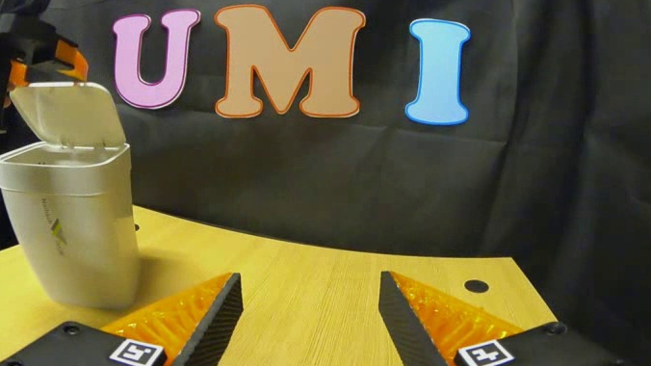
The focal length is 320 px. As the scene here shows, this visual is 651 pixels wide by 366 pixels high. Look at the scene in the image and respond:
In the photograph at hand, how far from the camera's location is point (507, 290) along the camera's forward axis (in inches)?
20.92

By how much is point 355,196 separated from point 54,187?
1.990ft

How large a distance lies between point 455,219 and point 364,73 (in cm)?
44.7

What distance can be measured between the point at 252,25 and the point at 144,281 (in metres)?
0.66

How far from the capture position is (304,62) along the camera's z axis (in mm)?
659

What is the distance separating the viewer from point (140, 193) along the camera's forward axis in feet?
2.55

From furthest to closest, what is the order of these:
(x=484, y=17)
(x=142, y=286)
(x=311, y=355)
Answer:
(x=484, y=17) → (x=142, y=286) → (x=311, y=355)

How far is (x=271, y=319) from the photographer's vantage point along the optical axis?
438mm

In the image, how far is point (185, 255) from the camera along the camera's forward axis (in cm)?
58.5

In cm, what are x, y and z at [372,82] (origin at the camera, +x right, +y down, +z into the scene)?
(10.7, -25.2, 66.8)

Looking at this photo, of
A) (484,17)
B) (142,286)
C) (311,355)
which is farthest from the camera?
(484,17)

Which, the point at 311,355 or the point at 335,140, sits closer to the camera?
the point at 311,355

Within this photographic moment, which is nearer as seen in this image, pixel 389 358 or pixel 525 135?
pixel 389 358

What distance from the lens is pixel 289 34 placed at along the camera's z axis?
645mm

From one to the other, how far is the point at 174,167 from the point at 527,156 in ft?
2.94

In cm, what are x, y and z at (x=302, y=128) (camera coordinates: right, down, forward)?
(-5.0, -14.0, 70.3)

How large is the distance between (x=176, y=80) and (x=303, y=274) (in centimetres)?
59.5

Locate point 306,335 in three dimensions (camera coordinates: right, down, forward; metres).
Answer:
(-0.024, 0.252, 0.411)

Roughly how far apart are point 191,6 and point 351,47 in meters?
0.43

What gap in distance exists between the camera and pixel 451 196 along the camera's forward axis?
71.8 centimetres

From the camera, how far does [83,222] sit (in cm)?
31.2

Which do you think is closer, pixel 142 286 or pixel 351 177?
pixel 142 286

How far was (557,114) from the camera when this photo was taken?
645 mm
